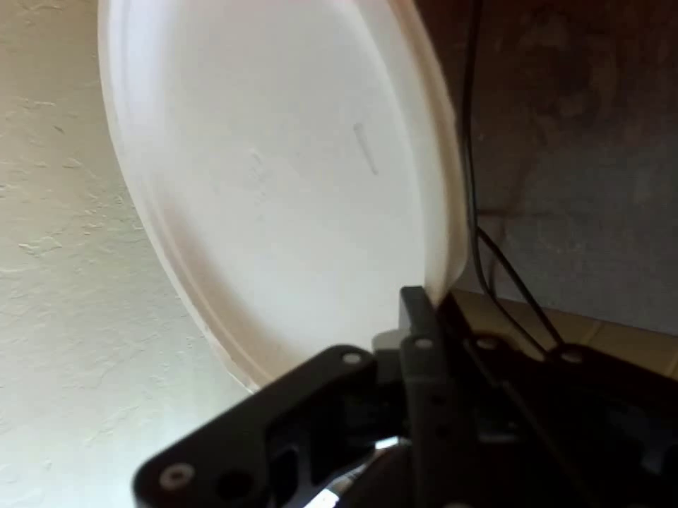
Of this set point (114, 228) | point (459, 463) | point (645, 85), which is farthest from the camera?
point (114, 228)

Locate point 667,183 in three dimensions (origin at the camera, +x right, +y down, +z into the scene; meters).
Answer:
(0.165, -0.035, 0.262)

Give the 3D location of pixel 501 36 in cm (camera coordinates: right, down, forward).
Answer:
(8.9, -11.9, 28.5)

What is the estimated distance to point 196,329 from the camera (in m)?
0.442

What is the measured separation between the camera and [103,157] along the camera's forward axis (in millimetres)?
351

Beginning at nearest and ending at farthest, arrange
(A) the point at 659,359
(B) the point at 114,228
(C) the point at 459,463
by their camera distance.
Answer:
1. (C) the point at 459,463
2. (A) the point at 659,359
3. (B) the point at 114,228

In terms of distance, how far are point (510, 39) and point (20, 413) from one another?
38.5cm

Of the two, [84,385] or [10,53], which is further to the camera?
[84,385]

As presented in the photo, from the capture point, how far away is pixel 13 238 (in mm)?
320

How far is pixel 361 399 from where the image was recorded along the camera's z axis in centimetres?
11.9

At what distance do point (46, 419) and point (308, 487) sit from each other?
1.078ft

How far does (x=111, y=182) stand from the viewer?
359 millimetres

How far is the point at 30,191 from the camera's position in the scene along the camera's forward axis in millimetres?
321

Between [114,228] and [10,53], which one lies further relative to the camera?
[114,228]

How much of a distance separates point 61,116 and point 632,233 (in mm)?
347

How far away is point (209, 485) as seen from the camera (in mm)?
83

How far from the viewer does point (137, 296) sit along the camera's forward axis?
0.394 meters

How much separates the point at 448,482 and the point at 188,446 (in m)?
0.046

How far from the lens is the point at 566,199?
1.004 ft

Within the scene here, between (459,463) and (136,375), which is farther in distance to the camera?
(136,375)

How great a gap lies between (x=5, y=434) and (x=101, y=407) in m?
0.063

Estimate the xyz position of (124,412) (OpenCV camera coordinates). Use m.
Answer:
(-0.168, 0.124, 0.404)

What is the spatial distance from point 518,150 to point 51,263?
0.306 meters
